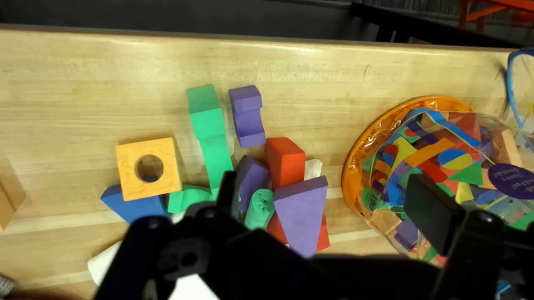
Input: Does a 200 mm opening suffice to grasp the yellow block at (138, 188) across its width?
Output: Yep
